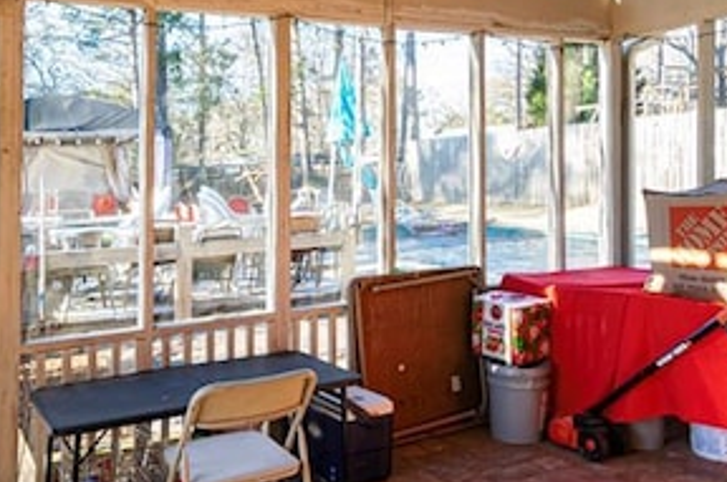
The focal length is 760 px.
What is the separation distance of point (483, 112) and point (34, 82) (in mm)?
2797

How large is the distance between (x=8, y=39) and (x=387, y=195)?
2.30 meters

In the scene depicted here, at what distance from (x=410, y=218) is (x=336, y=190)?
546mm

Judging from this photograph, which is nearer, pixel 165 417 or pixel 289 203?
pixel 165 417

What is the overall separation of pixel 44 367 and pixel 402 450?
202 cm

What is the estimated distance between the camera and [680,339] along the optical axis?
13.5 ft

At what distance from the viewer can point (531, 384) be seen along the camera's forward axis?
448 centimetres

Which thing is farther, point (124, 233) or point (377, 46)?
point (377, 46)

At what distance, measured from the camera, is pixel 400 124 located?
4.66 m

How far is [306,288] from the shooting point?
14.6 ft

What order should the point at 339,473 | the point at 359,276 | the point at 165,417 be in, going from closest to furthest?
the point at 165,417
the point at 339,473
the point at 359,276

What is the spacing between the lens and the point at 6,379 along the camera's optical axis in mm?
3466

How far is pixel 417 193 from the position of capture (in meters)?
4.80

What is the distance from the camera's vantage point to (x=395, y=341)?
180 inches

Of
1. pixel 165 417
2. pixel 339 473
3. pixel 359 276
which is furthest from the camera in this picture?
pixel 359 276

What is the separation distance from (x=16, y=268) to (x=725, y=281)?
350 centimetres

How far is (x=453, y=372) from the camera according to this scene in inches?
189

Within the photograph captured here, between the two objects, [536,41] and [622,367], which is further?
[536,41]

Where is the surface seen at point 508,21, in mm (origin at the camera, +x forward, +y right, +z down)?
(5019, 942, -1460)

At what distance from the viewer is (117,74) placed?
3736mm

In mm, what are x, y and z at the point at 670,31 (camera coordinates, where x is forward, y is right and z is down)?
(5148, 2017, -1406)

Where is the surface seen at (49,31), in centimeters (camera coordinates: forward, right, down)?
(352, -154, -102)

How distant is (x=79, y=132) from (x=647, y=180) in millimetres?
3759
